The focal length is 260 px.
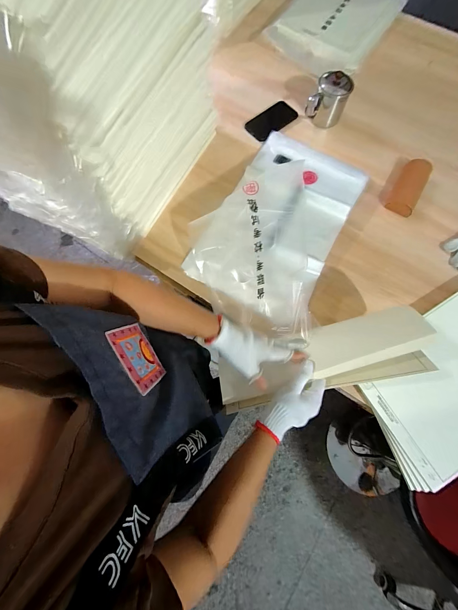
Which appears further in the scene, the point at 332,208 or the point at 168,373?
the point at 332,208

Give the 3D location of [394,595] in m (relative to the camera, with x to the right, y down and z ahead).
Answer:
(0.646, 1.131, 0.998)

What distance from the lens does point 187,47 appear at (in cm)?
44.9

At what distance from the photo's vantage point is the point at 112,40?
316mm

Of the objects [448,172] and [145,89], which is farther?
[448,172]

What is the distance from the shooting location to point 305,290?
56.7cm

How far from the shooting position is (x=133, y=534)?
0.200 meters

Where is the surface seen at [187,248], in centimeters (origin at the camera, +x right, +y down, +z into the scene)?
(-10.1, -13.5, 61.7)

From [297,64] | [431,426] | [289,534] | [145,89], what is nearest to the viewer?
[145,89]

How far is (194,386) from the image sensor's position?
37.6 centimetres

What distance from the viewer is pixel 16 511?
0.501ft

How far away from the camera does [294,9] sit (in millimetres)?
815

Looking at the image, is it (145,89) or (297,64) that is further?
(297,64)

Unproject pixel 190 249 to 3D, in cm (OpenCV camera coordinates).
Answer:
(-9.3, -13.3, 61.5)

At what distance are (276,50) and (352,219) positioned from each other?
0.594 metres

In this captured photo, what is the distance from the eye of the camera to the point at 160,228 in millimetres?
638

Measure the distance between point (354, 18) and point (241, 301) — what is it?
951mm

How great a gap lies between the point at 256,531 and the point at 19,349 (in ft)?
4.521

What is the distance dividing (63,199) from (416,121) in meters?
0.939

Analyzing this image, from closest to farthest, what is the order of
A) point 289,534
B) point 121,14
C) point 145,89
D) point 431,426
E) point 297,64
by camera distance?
1. point 121,14
2. point 145,89
3. point 431,426
4. point 297,64
5. point 289,534

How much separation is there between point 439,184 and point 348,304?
0.424m

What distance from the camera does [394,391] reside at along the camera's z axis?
512 millimetres

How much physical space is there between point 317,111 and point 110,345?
2.717ft
